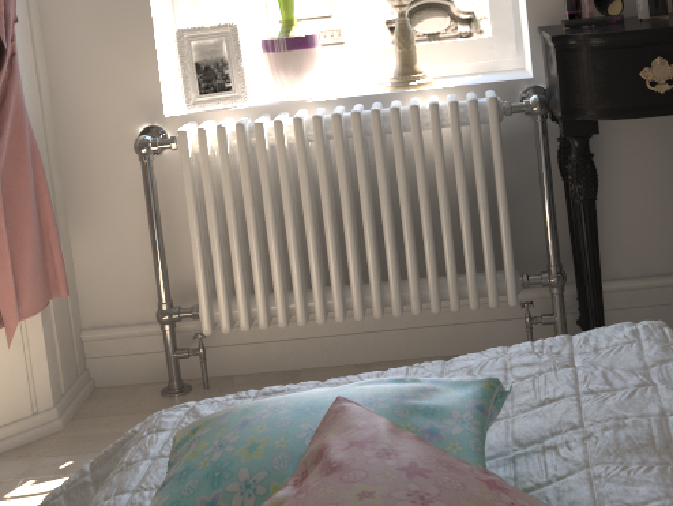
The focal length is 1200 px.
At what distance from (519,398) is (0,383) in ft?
6.00

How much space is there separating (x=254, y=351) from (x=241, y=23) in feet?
2.89

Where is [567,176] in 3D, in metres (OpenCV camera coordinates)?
(0.57, -0.19, 2.98)

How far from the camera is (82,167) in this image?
3149 millimetres

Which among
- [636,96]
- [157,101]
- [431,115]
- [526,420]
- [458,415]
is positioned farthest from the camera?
[157,101]

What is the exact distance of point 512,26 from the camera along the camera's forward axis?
3208 mm

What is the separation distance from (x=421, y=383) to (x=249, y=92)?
2231mm

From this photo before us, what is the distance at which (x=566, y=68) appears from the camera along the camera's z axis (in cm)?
265

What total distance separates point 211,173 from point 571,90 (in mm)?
902

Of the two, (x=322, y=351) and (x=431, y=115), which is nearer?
(x=431, y=115)

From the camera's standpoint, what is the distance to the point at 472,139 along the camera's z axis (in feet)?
9.48

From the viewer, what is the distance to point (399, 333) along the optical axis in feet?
10.4

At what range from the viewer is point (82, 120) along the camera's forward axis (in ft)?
10.2

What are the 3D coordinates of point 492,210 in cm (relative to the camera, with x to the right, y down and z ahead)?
(40, -11, 309)

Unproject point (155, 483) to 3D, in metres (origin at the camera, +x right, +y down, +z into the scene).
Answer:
(-0.19, 0.24, 1.35)

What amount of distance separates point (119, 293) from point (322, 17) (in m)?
0.91

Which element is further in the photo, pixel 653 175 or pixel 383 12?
pixel 383 12

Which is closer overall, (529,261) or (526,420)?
(526,420)

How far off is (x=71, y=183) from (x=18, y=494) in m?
0.84

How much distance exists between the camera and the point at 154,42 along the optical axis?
3.05 m

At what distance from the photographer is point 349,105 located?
3.05 m

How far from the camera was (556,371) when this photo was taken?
140 centimetres

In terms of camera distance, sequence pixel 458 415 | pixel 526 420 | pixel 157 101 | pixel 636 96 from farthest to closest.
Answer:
pixel 157 101, pixel 636 96, pixel 526 420, pixel 458 415
